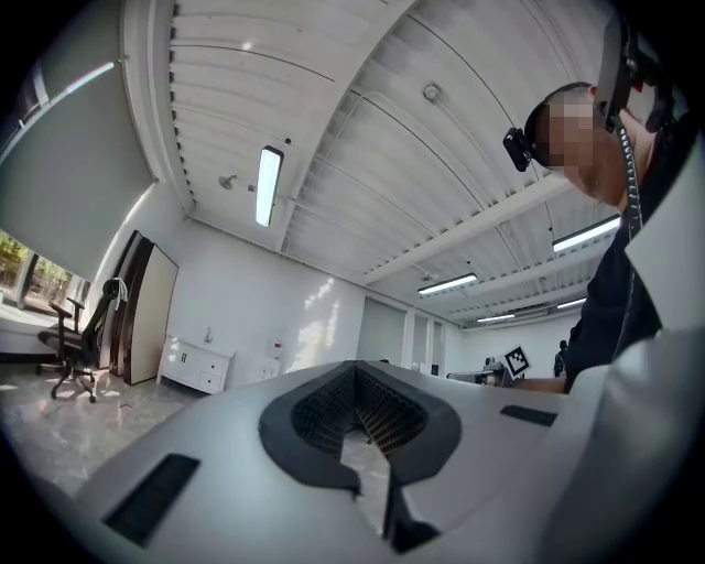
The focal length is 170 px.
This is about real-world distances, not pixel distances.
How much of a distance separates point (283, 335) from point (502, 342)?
21.306 feet

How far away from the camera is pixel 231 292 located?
2588 millimetres

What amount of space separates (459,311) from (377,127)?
567.3 centimetres

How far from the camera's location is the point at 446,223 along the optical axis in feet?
6.491

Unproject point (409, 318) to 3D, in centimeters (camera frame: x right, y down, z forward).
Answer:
(165.5, 112.5, 471.1)

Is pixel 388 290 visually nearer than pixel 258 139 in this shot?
No

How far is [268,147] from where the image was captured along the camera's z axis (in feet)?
3.580

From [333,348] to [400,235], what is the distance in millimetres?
2516

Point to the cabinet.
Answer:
(199, 367)

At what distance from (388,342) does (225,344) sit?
11.967 feet

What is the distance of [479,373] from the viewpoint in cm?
30.1

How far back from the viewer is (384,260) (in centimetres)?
312.1

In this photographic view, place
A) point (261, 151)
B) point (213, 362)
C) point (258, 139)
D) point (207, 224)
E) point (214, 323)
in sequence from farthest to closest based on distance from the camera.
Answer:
point (207, 224) > point (214, 323) > point (213, 362) > point (258, 139) > point (261, 151)

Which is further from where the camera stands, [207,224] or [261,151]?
[207,224]

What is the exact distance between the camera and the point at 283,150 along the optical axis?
4.633ft

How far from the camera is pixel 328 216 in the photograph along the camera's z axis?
2.270 m

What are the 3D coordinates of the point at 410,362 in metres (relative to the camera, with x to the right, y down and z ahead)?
(1.574, 2.270, 4.186)

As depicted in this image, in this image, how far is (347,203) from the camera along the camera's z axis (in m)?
2.008
